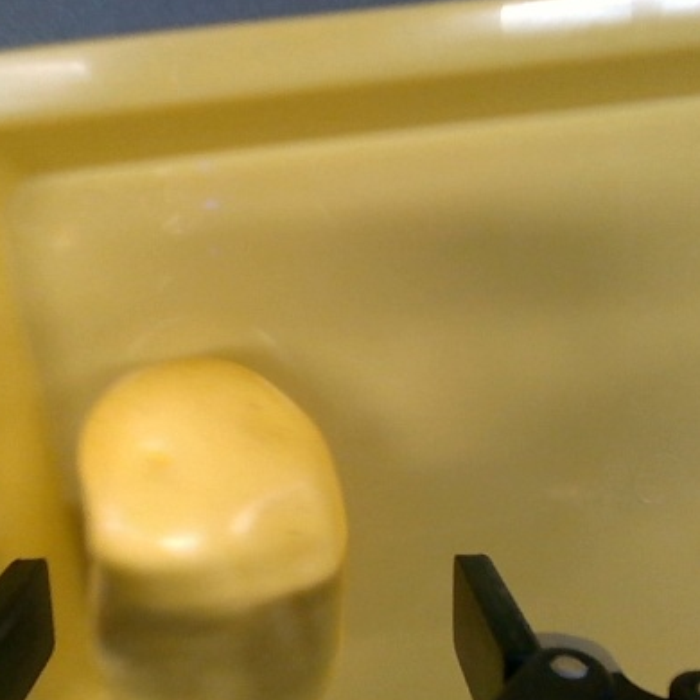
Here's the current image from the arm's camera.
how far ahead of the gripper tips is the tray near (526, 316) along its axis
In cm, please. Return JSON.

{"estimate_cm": 3.5}

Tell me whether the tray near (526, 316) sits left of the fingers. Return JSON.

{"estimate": false}

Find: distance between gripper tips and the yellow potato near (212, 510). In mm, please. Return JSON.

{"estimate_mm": 33}

